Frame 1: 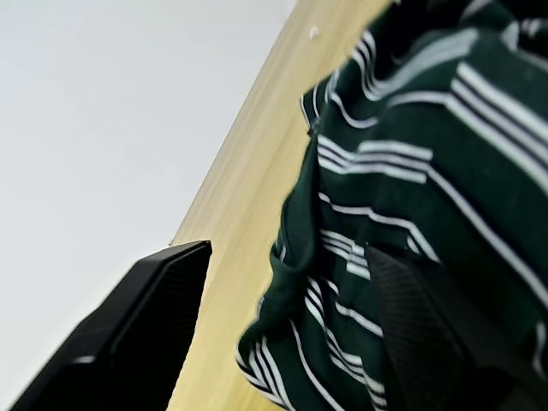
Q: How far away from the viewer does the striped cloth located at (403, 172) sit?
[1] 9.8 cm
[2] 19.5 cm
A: 1
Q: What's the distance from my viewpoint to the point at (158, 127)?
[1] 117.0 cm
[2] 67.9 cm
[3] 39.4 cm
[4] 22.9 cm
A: 2
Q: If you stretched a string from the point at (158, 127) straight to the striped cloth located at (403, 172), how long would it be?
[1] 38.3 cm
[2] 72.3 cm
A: 2
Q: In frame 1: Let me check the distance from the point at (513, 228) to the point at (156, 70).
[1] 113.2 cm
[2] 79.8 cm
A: 2
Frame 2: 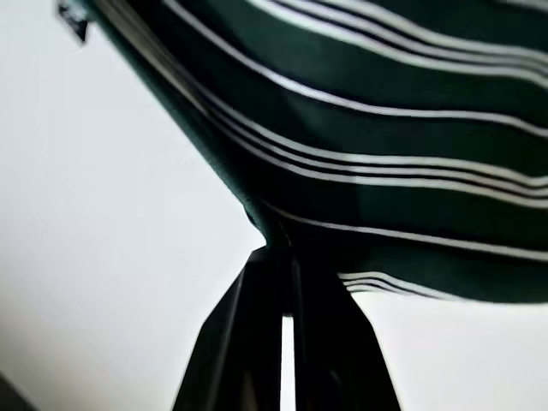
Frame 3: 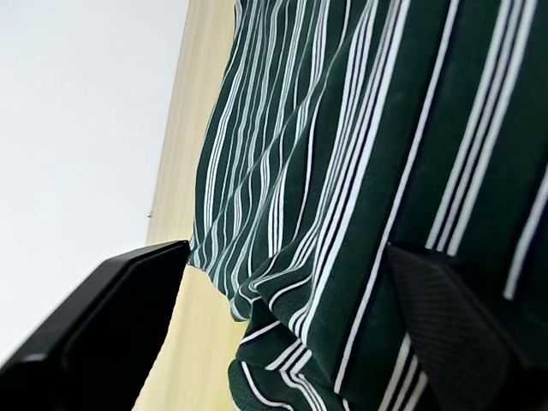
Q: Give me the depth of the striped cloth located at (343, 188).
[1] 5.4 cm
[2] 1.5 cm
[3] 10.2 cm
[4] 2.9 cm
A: 3
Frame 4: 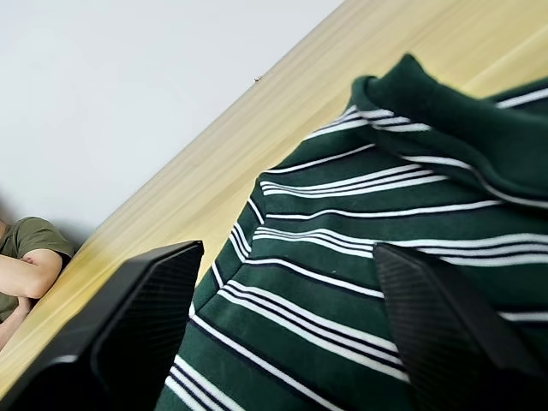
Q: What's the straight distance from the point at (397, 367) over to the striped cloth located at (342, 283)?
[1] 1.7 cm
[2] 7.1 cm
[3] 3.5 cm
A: 3
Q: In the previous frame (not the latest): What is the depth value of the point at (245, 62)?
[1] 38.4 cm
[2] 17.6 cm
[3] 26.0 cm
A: 3
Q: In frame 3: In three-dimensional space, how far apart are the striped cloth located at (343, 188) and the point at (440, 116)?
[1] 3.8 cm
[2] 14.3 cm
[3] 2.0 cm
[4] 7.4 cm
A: 1
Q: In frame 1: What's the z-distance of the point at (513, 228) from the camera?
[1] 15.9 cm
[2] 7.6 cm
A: 2
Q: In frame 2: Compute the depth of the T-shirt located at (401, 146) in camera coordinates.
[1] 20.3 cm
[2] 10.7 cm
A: 2
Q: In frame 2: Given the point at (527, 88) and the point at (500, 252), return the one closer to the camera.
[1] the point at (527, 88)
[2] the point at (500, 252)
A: 1
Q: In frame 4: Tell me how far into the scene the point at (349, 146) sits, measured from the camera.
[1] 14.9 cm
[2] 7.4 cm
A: 1
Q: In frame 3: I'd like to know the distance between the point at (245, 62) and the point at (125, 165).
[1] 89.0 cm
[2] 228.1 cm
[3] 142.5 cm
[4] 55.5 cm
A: 4
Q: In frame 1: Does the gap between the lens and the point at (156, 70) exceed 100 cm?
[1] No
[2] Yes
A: 1
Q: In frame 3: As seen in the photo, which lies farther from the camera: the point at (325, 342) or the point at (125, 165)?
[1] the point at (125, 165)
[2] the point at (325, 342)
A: 1
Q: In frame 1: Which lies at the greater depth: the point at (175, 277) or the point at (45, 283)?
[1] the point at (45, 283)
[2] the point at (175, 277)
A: 1
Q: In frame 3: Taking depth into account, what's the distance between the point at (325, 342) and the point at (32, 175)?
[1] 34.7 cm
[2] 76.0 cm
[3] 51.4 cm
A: 2
